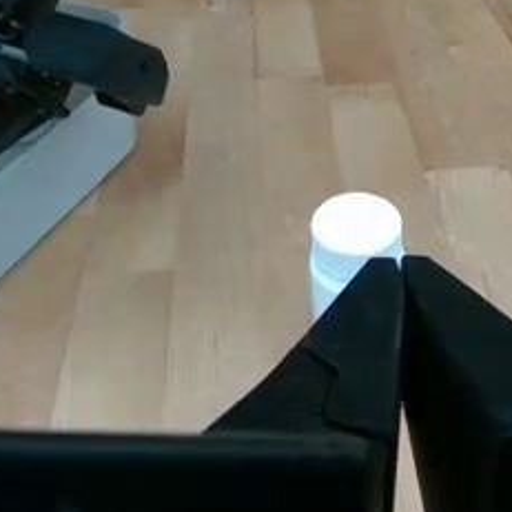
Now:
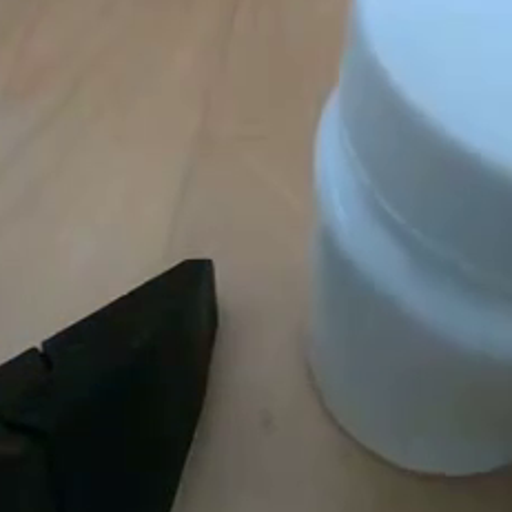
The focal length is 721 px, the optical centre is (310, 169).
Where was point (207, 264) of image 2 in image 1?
on the gripper
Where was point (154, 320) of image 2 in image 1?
on the gripper
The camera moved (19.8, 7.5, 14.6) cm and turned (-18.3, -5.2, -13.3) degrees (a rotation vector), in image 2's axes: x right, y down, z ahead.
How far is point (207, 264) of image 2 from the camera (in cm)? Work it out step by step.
Match in image 1: it moves with the camera, so can't triangulate
Depth by eye ≈ 10.3 cm
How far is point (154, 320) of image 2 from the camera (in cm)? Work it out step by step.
Match in image 1: it moves with the camera, so can't triangulate
Depth by eye ≈ 8.2 cm
